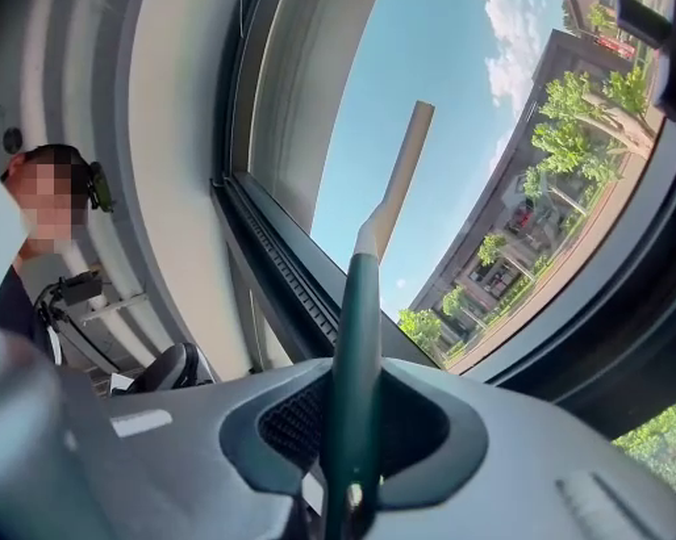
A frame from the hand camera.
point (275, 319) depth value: 30.9 centimetres
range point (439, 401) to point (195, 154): 79.4 centimetres
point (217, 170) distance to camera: 52.1 centimetres
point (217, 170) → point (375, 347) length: 65.8 centimetres
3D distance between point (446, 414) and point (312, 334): 22.6 centimetres
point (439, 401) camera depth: 6.0 centimetres
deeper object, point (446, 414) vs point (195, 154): point (195, 154)
